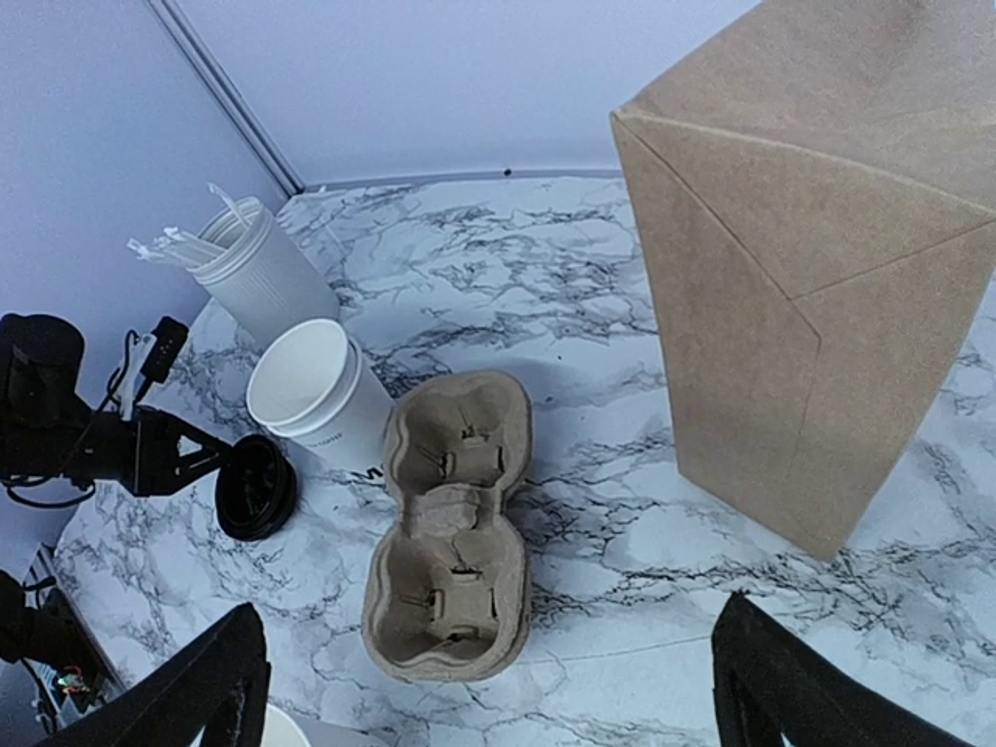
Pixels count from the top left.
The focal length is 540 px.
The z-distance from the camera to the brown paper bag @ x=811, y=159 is 4.4 inches.
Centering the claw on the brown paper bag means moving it 3.2 inches right and 3.4 inches up.
